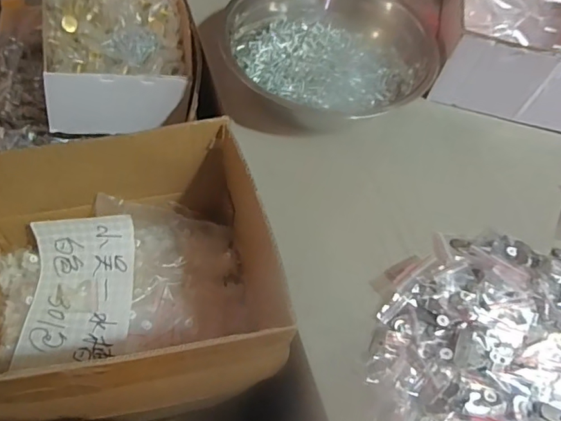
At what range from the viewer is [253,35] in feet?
2.115

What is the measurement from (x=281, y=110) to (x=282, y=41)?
120 millimetres

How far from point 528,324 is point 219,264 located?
34.2 centimetres

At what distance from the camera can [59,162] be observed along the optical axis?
0.506 m

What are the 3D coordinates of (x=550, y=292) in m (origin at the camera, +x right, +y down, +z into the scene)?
(0.249, 0.078, 0.501)

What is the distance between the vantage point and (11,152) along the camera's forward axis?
471mm

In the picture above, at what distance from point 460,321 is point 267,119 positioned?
294mm

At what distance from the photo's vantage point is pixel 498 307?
473 mm

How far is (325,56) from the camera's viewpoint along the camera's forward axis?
63.2cm

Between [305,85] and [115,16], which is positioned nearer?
[305,85]

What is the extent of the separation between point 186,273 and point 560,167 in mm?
461

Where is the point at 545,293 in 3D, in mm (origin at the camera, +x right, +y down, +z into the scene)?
(244, 78, 498)

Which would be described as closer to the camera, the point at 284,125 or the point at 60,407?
the point at 60,407

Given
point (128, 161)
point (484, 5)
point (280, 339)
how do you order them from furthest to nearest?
point (484, 5), point (128, 161), point (280, 339)

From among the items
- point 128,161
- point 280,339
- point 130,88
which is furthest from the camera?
point 130,88

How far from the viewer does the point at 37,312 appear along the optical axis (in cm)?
54.0

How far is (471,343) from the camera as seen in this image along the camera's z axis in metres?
0.451

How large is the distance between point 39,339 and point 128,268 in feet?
0.418

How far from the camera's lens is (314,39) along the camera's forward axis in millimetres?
644

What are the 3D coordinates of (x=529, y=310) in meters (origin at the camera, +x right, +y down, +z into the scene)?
(0.218, 0.091, 0.474)

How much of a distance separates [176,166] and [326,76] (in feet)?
0.706

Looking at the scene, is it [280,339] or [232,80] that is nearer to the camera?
[280,339]

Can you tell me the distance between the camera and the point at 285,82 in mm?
609
